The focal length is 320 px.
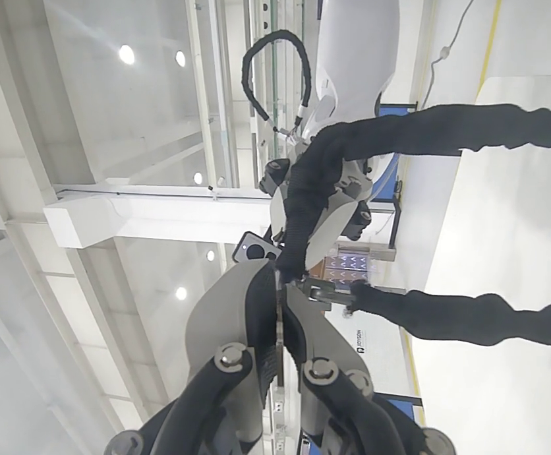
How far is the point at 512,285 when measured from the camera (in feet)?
1.18

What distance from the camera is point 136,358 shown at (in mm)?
5321

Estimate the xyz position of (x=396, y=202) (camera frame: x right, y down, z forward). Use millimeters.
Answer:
(1600, -323, 4250)

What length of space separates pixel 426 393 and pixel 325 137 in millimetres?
628

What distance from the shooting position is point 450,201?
0.63 meters

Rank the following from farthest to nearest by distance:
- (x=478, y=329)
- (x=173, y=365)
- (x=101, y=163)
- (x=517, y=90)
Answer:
(x=173, y=365), (x=101, y=163), (x=517, y=90), (x=478, y=329)

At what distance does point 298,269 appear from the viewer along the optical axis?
165mm

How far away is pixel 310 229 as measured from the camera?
0.583ft

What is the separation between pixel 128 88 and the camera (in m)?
4.59

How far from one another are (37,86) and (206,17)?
241.2 centimetres

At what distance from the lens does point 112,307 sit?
4969 millimetres

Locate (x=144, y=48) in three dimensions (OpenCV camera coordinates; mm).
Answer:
(-1767, -2402, 4618)

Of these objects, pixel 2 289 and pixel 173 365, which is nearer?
pixel 2 289

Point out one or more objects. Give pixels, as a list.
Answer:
- thin flat key (279, 320)

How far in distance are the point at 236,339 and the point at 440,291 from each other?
624mm

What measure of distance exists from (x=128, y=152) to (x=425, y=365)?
505.3 centimetres

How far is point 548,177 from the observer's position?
325 millimetres

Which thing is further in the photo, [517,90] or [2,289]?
[2,289]
